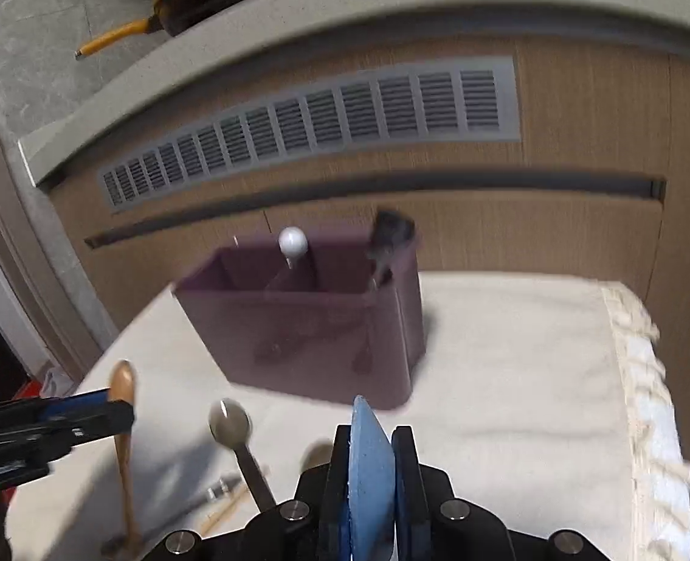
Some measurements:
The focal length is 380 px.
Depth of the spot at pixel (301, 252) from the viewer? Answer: about 28.7cm
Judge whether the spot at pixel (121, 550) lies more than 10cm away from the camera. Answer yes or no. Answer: yes
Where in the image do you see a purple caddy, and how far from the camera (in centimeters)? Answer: (316, 342), 23.8cm
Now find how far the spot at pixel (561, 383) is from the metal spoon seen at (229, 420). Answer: about 26.2cm
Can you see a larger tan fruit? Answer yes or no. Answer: no
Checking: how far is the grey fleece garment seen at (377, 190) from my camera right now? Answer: There isn't a grey fleece garment in this view.
